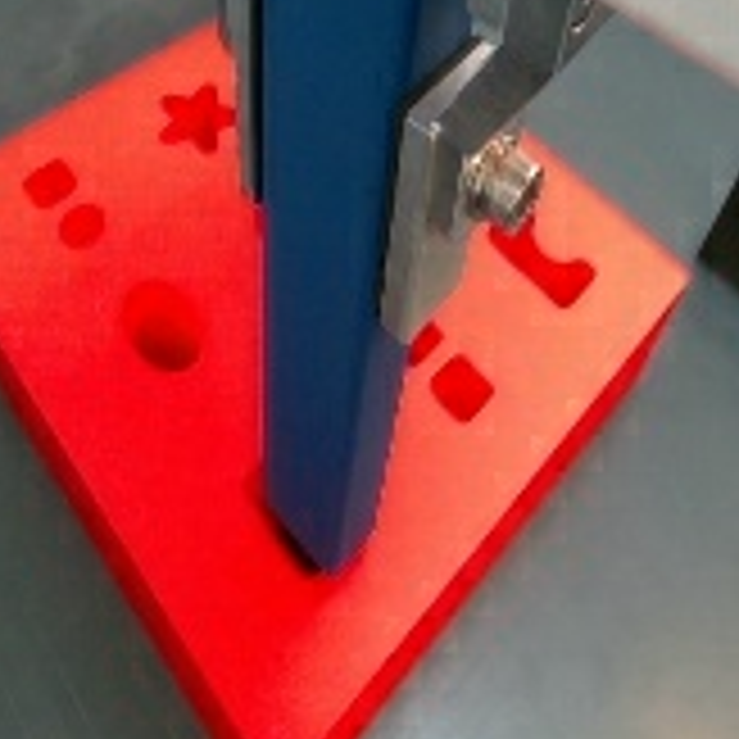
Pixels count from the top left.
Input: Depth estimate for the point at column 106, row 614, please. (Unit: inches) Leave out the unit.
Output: 10.0
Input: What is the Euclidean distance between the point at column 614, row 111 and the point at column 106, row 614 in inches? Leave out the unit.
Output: 14.2
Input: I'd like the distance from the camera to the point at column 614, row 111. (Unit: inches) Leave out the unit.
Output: 17.5
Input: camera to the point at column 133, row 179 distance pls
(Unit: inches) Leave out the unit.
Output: 11.5
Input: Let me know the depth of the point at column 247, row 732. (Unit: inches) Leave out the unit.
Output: 7.8
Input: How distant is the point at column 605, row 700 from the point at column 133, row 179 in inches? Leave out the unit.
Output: 9.5
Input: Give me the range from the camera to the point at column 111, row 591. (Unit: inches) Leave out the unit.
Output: 10.2
